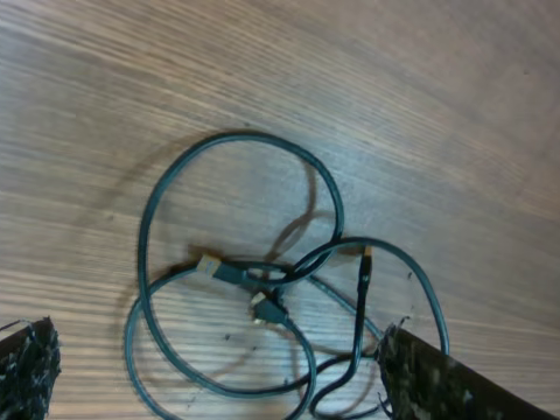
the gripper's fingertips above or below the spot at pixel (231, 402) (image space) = Above.
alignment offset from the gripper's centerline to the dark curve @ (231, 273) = 4 millimeters right, 70 millimeters down.
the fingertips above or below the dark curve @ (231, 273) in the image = Below.
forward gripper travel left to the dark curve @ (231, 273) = 129 millimeters.
